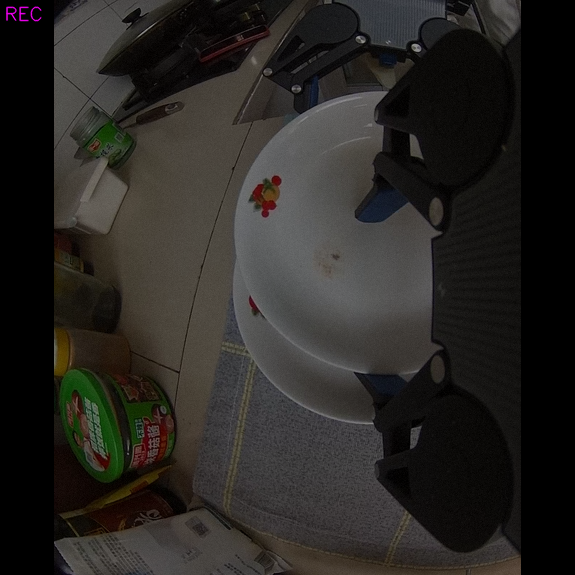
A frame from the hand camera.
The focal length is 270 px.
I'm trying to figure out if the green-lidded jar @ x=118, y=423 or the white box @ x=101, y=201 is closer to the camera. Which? The green-lidded jar
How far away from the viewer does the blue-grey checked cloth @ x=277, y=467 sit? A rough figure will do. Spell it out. Seventeen centimetres
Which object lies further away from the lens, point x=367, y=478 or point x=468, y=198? Point x=367, y=478
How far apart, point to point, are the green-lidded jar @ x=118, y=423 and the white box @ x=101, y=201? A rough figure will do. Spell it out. Thirty centimetres
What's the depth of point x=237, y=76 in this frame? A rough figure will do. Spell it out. Thirty-four centimetres
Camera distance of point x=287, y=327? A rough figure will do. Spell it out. Fourteen centimetres
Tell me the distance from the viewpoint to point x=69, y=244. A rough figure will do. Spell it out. Thirty-two centimetres
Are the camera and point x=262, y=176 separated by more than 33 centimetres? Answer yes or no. No
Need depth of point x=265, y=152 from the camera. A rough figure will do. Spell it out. Sixteen centimetres
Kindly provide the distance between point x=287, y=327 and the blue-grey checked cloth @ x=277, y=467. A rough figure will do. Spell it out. Twelve centimetres
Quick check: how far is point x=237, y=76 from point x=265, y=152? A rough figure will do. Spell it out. Thirty-four centimetres
